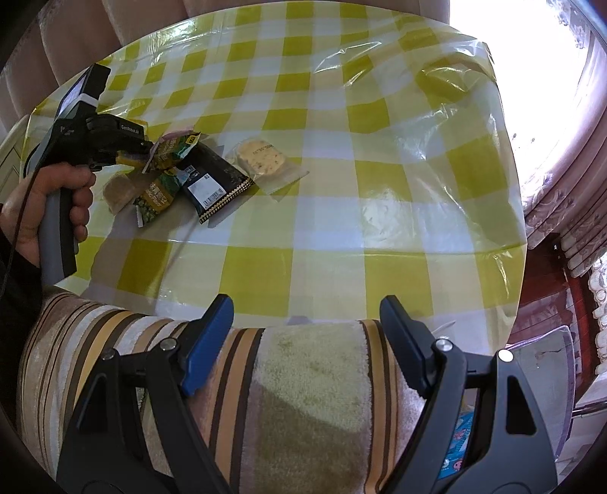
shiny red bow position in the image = can't see any shiny red bow
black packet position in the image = (213, 182)
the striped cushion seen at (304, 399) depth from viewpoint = 81 mm
